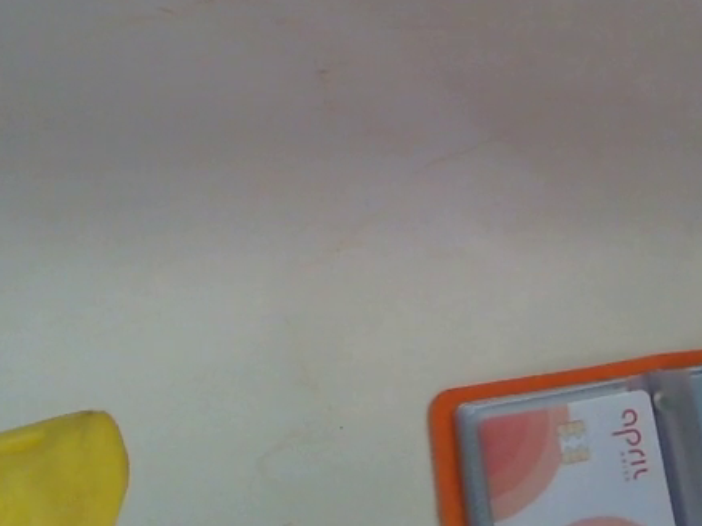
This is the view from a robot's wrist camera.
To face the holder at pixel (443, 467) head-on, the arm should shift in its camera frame down.
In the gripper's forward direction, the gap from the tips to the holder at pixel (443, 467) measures 6.3 centimetres.
